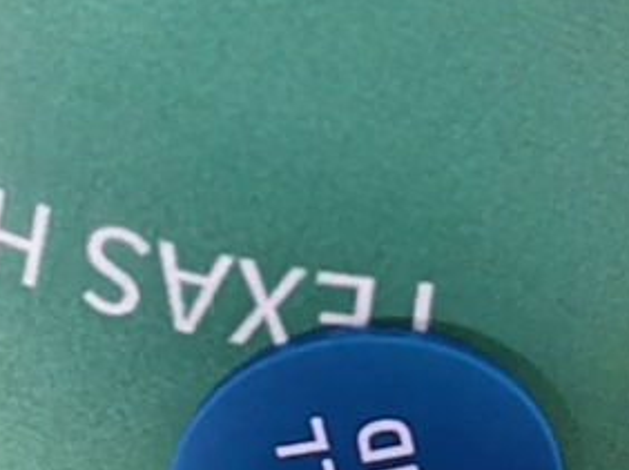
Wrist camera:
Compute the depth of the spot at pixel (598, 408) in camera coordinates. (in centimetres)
~8.7 cm
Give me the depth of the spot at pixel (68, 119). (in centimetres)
~8.1 cm
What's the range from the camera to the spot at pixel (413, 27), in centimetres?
~7.6 cm
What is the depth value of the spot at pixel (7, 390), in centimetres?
~9.0 cm
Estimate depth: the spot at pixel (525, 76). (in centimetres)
~7.7 cm
